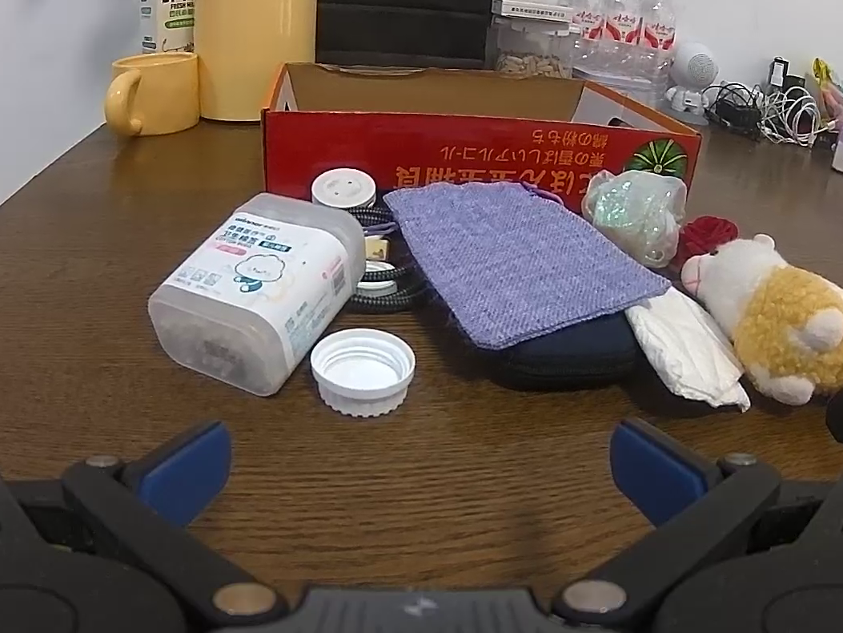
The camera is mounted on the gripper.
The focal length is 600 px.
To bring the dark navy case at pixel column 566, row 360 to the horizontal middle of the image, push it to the left.
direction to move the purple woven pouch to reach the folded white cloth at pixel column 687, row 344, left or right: right
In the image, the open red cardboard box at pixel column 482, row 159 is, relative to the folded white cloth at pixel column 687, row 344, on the left.
